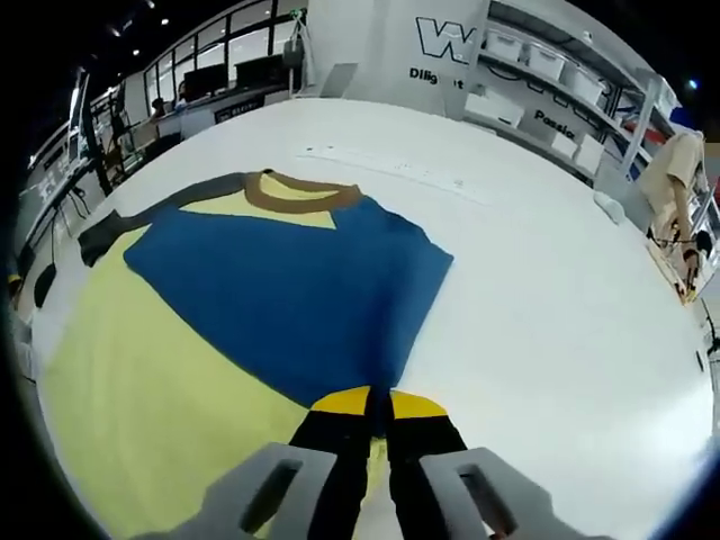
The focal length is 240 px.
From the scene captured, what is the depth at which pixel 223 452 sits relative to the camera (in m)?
0.082

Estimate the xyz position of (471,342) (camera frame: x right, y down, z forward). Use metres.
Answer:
(0.066, 0.040, 0.144)

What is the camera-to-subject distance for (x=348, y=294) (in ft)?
0.489

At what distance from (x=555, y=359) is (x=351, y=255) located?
179 mm

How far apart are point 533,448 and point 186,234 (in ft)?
1.053

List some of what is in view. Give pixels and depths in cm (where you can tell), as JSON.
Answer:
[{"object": "soft yellow garment", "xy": [146, 416]}, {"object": "blue sleeve", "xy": [304, 298], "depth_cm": 14.4}]

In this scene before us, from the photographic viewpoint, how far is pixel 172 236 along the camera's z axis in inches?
6.43

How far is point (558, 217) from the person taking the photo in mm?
292

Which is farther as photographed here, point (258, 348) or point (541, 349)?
point (541, 349)

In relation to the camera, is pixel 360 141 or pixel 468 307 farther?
pixel 360 141

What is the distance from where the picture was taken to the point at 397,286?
0.504 feet

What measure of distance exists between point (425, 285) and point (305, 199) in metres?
0.141

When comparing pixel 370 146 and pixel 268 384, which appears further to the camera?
pixel 370 146

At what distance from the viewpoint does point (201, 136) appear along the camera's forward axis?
16.28 inches

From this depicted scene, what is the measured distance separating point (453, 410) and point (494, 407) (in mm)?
28

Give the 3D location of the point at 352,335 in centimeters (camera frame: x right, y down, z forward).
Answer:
(-1.1, 3.1, 13.2)

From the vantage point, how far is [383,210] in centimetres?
20.9

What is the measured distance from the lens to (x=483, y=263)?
193mm
